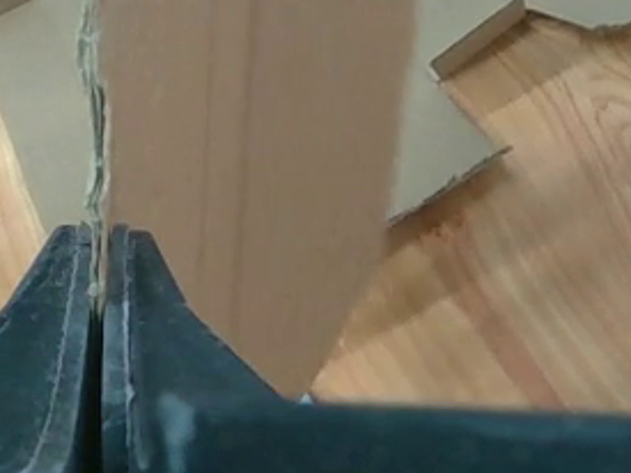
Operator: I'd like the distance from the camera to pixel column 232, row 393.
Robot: 8.5 cm.
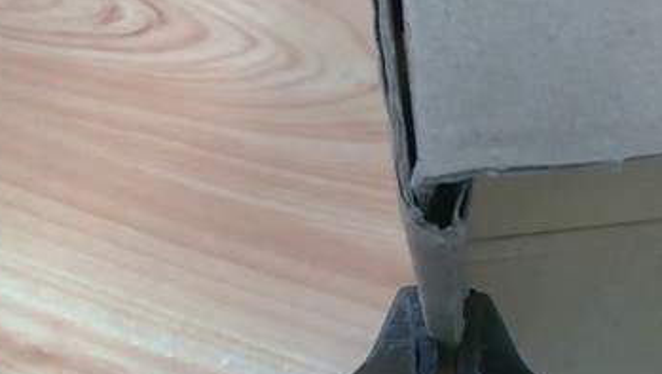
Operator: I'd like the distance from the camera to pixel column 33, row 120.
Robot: 31.0 cm.
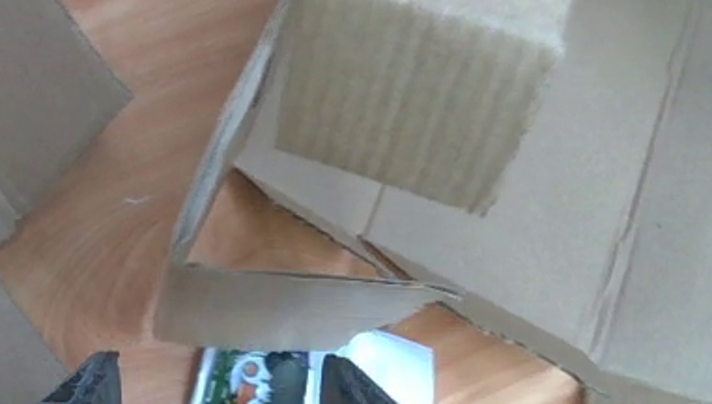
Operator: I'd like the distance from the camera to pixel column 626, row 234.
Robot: 29.6 cm.
